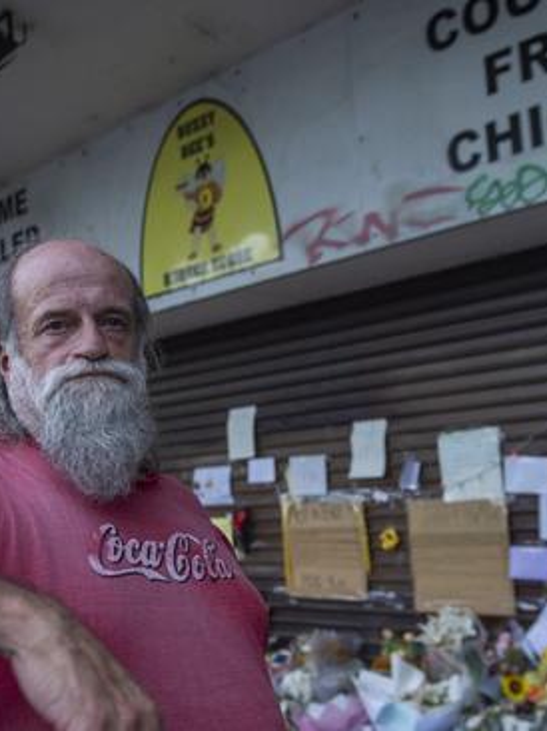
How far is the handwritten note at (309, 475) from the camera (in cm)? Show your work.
Endpoints: (284, 475), (328, 475)
True size ~ 27.9 cm
Size in the image = 328 - 284 = 44 px
Focal length ~ 830 px
Depth = focal length * true size / size in the image = 830 * 27.9 / 44 = 526.3 cm
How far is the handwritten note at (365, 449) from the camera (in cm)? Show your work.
Endpoints: (369, 419), (368, 479)
True size ~ 35.8 cm
Size in the image = sqrt((369 - 368)**2 + (479 - 419)**2) = 60 px
Depth = focal length * true size / size in the image = 830 * 35.8 / 60 = 495.2 cm
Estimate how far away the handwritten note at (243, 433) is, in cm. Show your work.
Endpoints: (241, 406), (239, 460)
True size ~ 37.5 cm
Size in the image = sqrt((241 - 239)**2 + (460 - 406)**2) = 54 px
Depth = focal length * true size / size in the image = 830 * 37.5 / 54 = 576.4 cm
